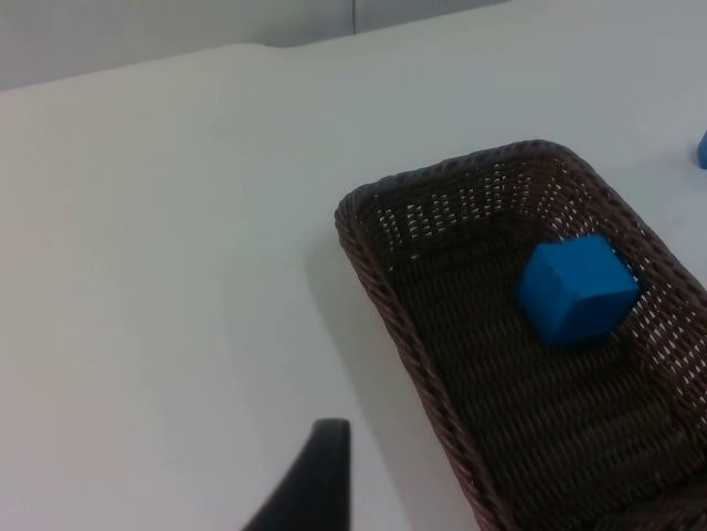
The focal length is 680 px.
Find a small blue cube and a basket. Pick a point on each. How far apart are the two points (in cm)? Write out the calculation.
Small blue cube: at (578, 290), depth ~ 43.0 cm
Basket: at (586, 437), depth ~ 42.5 cm
Offset in the image plane ~ 9.1 cm
Depth offset = 43.0 - 42.5 = 0.5 cm
Straight-line distance = sqrt(offset in the image plane**2 + depth offset**2) = sqrt(9.1**2 + 0.5**2) = 9.1 cm
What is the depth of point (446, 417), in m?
0.37
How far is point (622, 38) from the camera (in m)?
0.76
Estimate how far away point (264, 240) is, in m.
0.55
